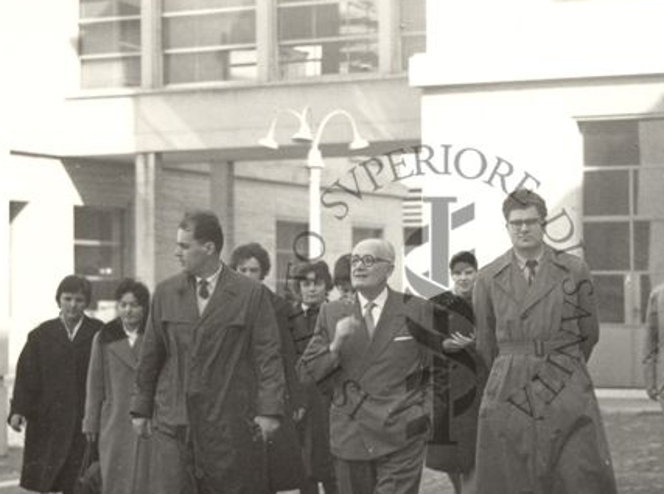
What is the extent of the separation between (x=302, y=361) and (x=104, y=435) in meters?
1.98

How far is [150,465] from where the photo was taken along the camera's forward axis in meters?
7.35

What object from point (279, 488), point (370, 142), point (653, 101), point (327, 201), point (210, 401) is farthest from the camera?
point (327, 201)

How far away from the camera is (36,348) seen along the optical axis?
9944 mm

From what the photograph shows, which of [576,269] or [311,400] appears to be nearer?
[576,269]

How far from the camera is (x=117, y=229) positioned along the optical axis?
34.7 metres

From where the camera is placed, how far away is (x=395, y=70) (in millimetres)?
29090

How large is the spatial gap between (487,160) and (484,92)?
0.97 m

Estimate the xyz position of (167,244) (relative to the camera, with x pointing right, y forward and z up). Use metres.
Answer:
(-3.45, 32.46, 0.04)

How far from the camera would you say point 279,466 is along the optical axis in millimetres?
9234

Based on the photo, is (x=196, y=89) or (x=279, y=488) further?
(x=196, y=89)

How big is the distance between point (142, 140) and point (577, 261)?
81.7 feet

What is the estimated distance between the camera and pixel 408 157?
27.4 meters

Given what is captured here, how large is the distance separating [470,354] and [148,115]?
23.5 meters

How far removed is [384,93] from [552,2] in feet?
26.7

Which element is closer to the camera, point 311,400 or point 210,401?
point 210,401

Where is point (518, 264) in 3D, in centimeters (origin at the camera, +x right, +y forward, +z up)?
(97, 793, -9)

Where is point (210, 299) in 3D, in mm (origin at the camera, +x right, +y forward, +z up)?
(-583, 7445, -252)

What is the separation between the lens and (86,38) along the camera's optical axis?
108 feet

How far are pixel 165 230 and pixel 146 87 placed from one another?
302 cm

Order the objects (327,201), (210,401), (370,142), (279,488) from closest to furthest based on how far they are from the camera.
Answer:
(210,401), (279,488), (370,142), (327,201)

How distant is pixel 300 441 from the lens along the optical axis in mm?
9737

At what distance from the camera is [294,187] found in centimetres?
3564
